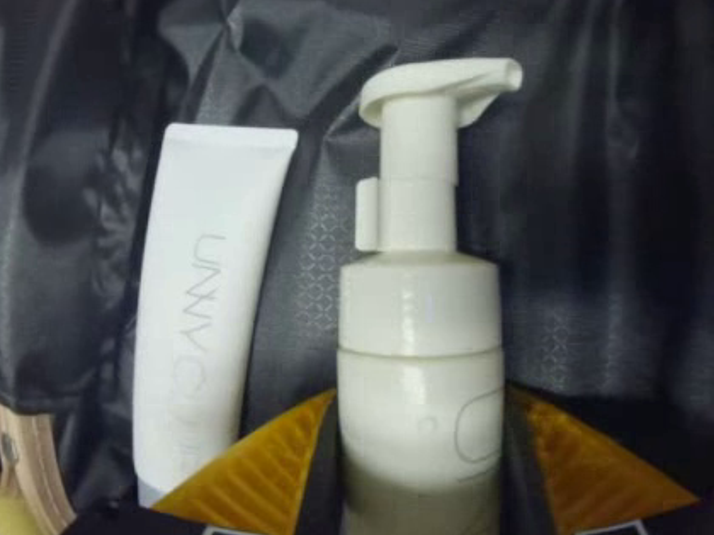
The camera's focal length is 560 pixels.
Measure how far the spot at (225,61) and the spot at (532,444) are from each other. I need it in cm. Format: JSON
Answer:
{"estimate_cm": 20.5}
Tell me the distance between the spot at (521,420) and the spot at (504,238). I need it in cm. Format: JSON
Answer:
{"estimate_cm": 8.2}
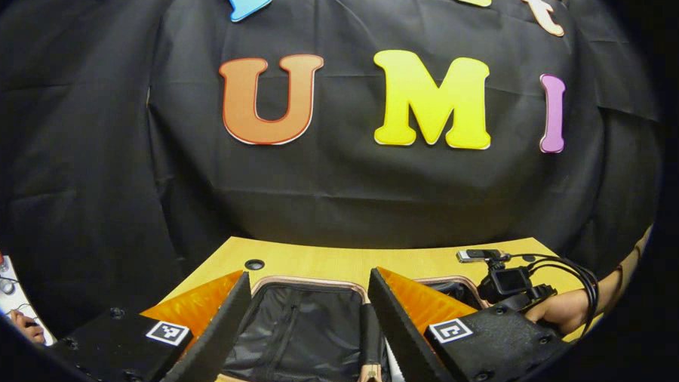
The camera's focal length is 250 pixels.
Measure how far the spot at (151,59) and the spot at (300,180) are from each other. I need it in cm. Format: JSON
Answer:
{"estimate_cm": 68.1}
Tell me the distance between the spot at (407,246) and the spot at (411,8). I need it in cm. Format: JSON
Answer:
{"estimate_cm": 80.6}
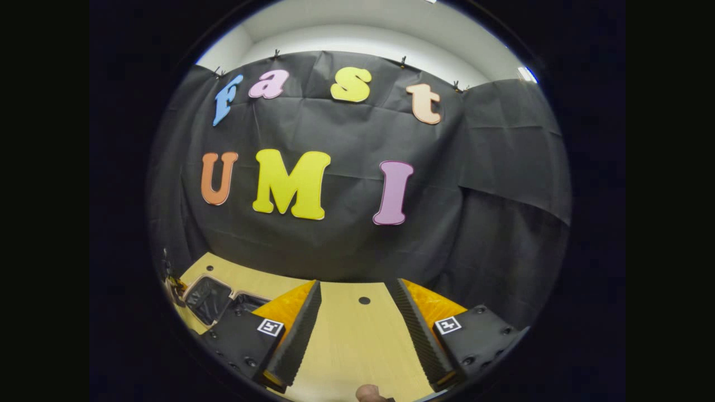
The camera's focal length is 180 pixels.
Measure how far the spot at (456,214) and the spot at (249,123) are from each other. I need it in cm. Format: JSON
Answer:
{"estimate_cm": 117.5}
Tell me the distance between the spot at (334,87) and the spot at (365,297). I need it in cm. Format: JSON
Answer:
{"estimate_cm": 113.0}
